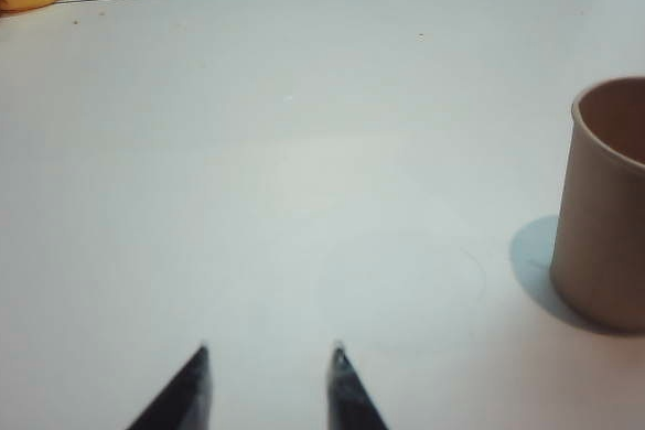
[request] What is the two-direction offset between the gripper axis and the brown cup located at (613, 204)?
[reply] 4.7 in to the right / 1.0 in down.
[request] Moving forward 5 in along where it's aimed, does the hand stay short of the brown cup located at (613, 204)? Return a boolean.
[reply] False
